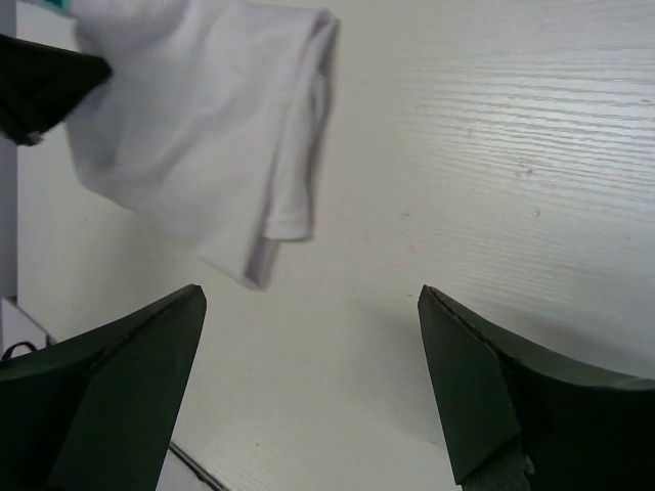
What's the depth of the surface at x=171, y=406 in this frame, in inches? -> ~4.7 inches
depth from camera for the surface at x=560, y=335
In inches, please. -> ~8.3 inches
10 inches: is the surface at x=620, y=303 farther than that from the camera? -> no
